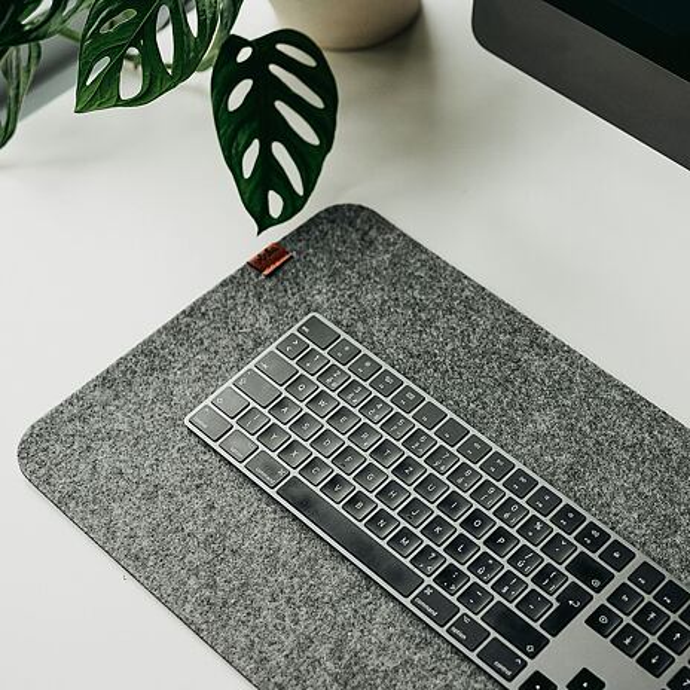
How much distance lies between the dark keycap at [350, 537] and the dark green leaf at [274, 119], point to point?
Going straight from the dark keycap at [350, 537] to the dark green leaf at [274, 119] covers 24.0 cm.
